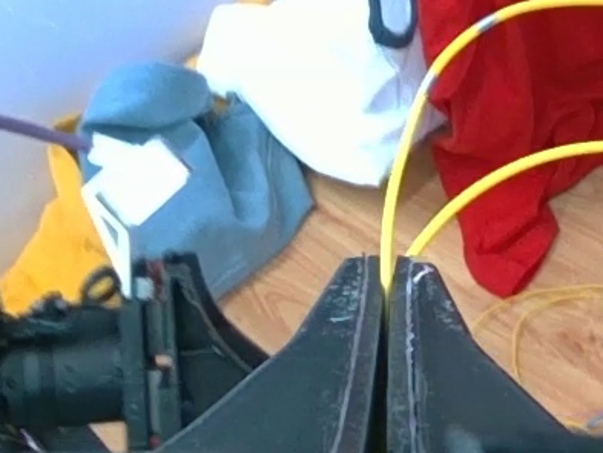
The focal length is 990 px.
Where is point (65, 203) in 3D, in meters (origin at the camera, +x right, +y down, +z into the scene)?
(-0.193, -0.020, 0.834)

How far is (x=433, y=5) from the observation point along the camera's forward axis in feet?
1.93

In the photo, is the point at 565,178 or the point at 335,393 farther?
the point at 565,178

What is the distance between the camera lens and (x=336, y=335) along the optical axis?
0.11m

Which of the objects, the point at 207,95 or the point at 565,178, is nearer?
the point at 565,178

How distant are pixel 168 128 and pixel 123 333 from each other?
34.6 cm

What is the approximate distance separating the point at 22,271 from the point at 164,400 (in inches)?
18.54

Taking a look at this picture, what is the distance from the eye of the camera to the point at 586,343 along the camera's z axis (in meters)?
0.66

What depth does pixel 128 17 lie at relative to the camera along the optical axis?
886mm

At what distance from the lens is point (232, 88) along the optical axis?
0.87 metres

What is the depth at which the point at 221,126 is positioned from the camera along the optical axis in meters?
0.84

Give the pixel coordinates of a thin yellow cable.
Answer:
(577, 0)

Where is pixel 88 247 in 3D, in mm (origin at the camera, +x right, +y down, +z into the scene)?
(-171, 16, 820)

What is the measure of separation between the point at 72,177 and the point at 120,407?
16.00 inches

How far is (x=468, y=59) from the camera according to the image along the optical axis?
0.62 metres

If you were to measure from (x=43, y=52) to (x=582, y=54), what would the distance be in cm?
45.1

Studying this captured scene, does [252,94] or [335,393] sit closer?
[335,393]

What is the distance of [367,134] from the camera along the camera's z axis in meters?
0.72
